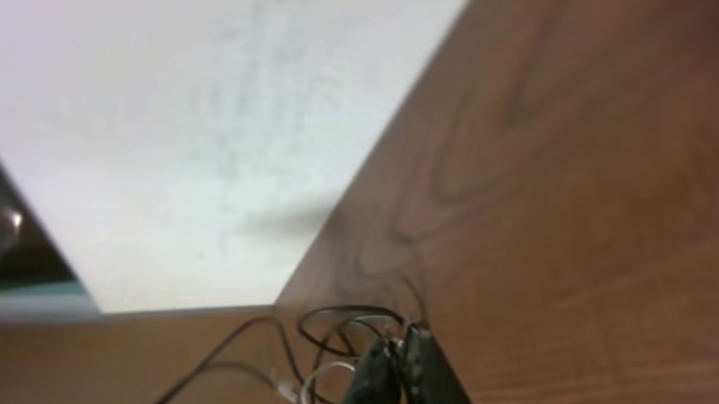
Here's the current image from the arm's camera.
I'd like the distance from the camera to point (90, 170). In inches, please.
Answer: 19.4
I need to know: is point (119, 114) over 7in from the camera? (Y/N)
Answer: Y
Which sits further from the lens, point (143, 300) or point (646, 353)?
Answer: point (143, 300)
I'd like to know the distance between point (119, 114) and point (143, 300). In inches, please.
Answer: 25.1
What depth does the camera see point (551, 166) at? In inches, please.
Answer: 9.7
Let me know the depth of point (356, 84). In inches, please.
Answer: 16.2
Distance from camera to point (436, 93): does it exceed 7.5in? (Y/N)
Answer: Y
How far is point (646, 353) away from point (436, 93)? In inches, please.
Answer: 9.7
